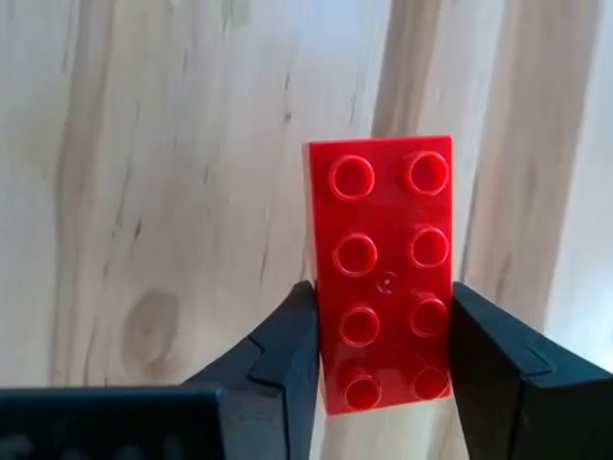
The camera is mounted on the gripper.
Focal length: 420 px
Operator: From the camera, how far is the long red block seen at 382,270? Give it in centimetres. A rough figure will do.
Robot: 9 centimeters
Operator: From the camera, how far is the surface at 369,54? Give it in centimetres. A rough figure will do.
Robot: 15 centimeters
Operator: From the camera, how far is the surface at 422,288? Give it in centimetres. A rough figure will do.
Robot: 9 centimeters
